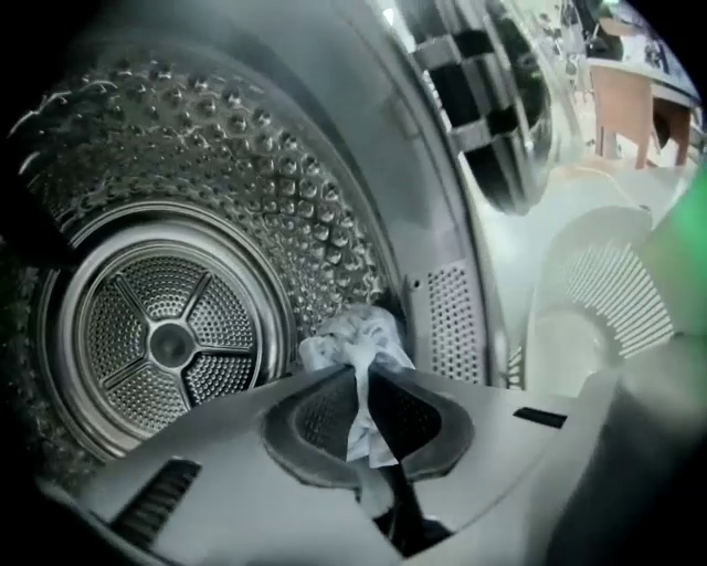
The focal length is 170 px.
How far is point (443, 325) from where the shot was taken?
0.13m

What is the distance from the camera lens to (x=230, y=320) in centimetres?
33.4

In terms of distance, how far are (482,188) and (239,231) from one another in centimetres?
47.1

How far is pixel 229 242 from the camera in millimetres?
335

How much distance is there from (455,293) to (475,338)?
42 mm

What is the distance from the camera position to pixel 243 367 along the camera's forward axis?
1.077ft

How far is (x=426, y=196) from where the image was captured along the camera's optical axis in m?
0.12

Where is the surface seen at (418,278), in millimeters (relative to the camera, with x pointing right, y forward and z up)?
(57, 153, 4)

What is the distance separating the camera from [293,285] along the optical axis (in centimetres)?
40.0

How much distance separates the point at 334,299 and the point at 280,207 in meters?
0.21

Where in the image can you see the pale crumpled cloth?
[354, 345]

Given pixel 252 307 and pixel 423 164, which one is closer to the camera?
pixel 423 164

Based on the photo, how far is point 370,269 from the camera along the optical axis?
0.898ft

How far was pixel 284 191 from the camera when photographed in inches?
9.84

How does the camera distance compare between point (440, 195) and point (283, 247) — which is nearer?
point (440, 195)

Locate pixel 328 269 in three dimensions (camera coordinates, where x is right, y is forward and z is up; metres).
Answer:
(-0.057, 0.326, 0.026)

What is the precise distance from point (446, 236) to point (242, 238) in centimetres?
42.9
